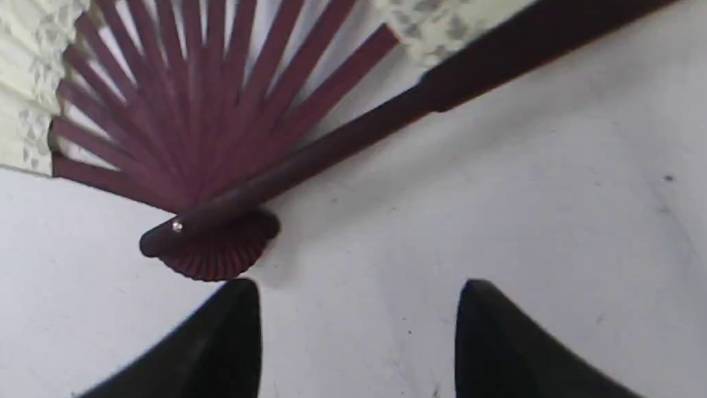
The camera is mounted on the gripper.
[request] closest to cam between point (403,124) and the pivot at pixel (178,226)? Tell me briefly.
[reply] Of the pivot at pixel (178,226) and point (403,124), the one nearer the lens is point (403,124).
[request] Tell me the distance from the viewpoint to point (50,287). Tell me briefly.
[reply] Point (50,287) lies at roughly 34 centimetres from the camera.
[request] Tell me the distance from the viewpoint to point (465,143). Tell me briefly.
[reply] The camera is separated from point (465,143) by 19 centimetres.
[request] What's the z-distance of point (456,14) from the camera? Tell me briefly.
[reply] In this image, the depth of point (456,14) is roughly 17 centimetres.
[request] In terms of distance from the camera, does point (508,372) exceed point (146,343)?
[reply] no
